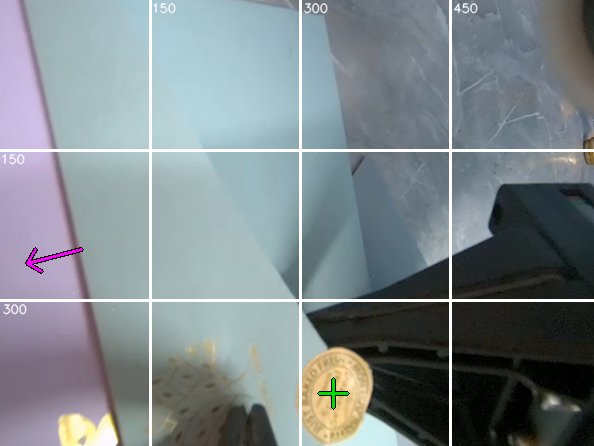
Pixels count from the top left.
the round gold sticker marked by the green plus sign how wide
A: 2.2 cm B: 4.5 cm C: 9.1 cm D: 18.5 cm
A: 2.2 cm

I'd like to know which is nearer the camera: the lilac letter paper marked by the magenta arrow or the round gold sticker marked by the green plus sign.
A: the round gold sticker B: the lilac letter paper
B: the lilac letter paper

